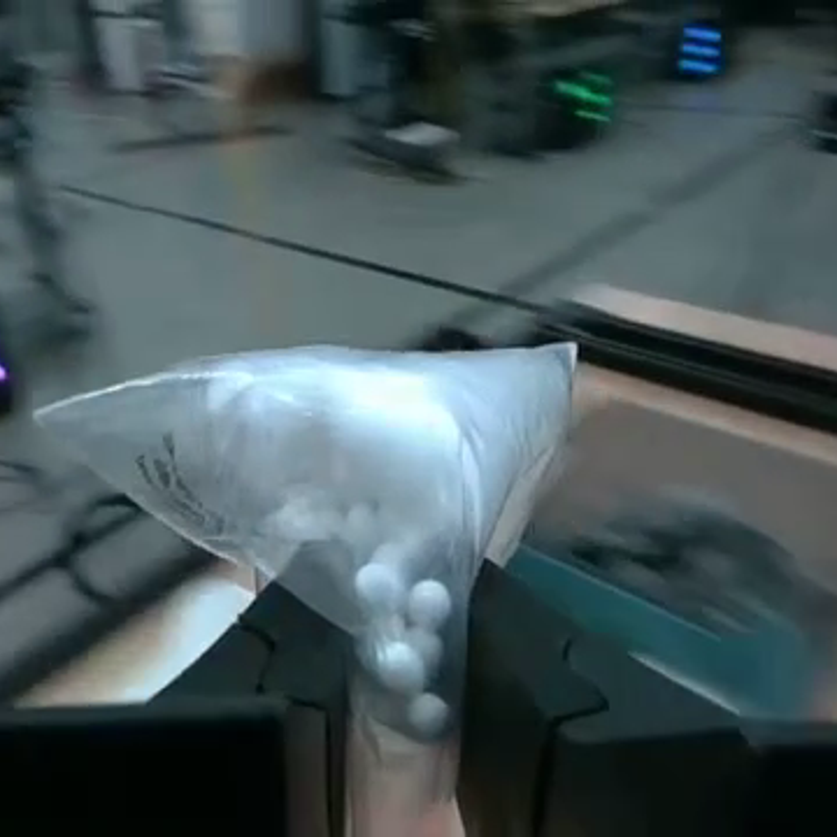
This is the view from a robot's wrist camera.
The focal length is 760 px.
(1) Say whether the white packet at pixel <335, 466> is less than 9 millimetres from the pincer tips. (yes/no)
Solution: no
